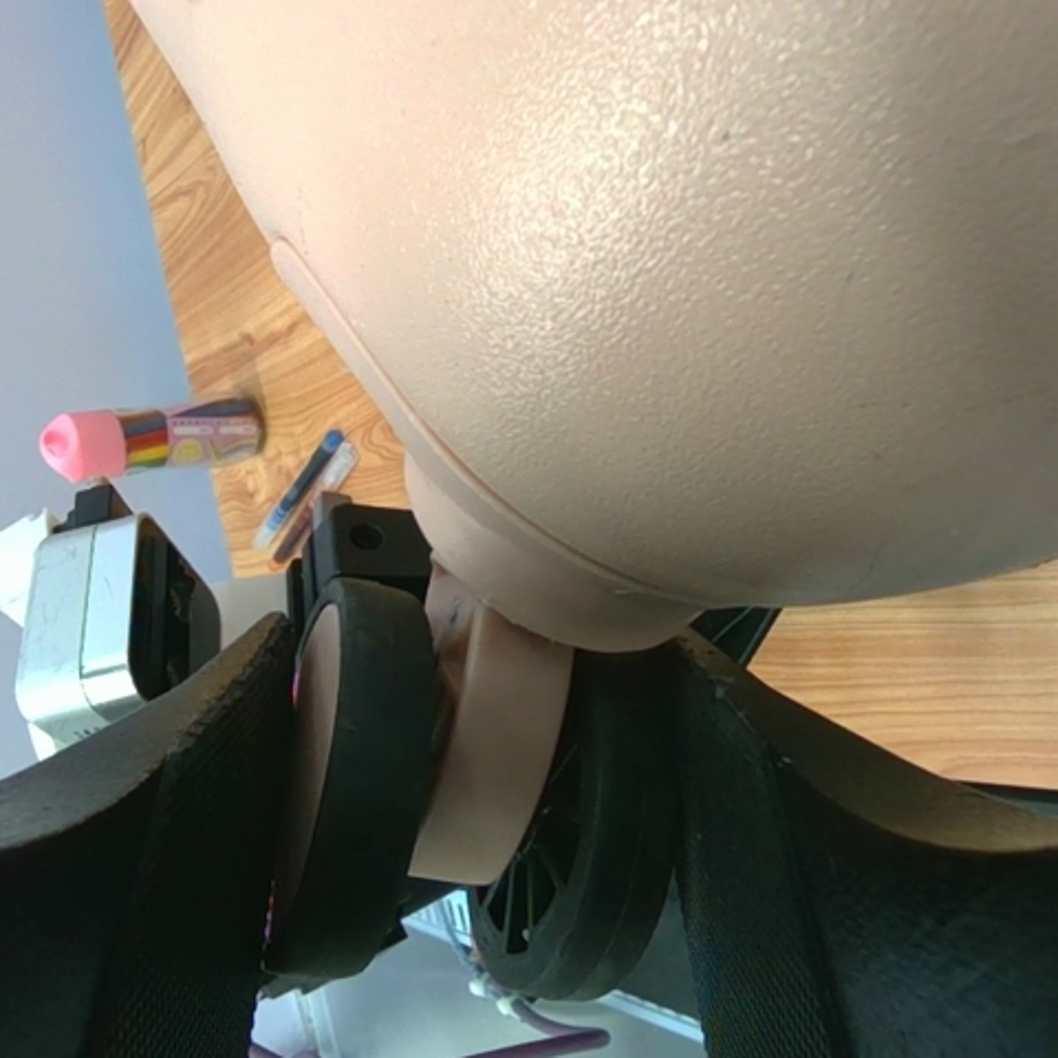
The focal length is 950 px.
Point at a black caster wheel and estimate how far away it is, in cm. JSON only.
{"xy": [569, 913], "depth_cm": 12.1}
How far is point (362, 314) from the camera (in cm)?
7.9
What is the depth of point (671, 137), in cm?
6.1
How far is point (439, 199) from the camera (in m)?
0.07
